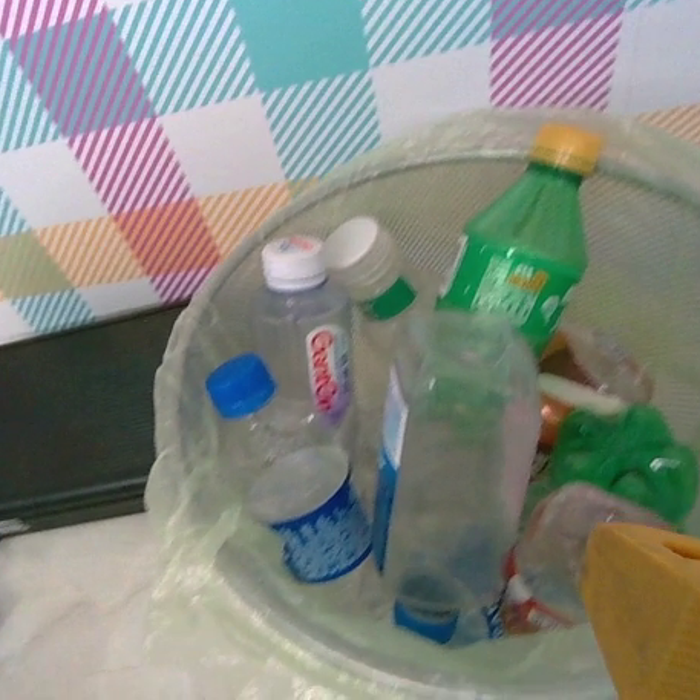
Q: If I'm the end effector, what's the offset to the yellow cap at pixel x=565, y=147 from my fingertips, in m?
A: right 0.133 / up 0.028 / forward 0.219
Q: What move in the gripper's own frame would carry the fingertips to the bin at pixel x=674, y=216, in m?
A: right 0.182 / up 0.000 / forward 0.202
Q: Say whether the blue cap at pixel x=239, y=385 is left of the gripper. (yes/no)
A: yes
Q: How far do the fingertips need to slide left or right to match up with the white cap at pixel x=294, y=267, in m?
A: right 0.009
Q: The white cap at pixel x=294, y=267: how far in front of the fingers, along the direction the hand points, in m? Just the number.
A: 0.214
Q: Tell me the along-axis distance from the gripper's tips to the blue cap at pixel x=239, y=385. Measure in m. Just the number.
A: 0.167
